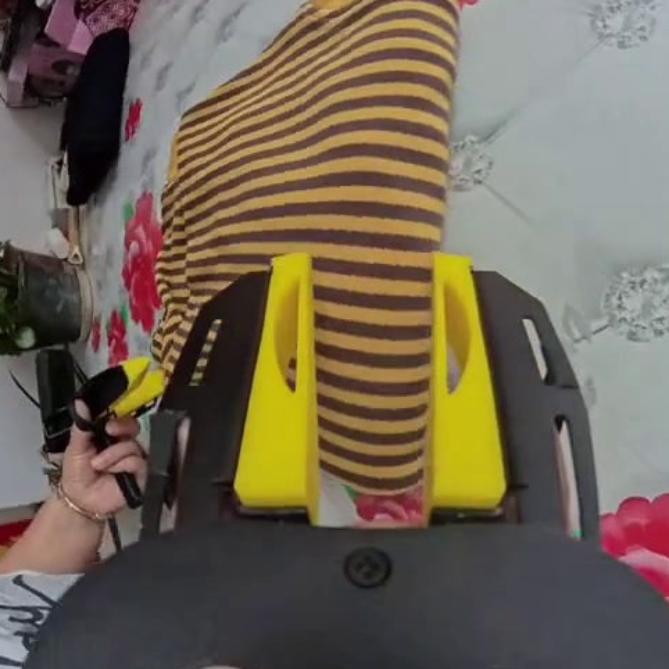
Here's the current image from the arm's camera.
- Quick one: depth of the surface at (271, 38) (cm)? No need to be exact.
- 27 cm
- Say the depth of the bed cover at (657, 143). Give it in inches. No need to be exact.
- 4 in
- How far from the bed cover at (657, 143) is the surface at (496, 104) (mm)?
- 77 mm
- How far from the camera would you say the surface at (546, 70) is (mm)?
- 130 mm
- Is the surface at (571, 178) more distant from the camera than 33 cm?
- no
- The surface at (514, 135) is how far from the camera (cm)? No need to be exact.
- 15 cm
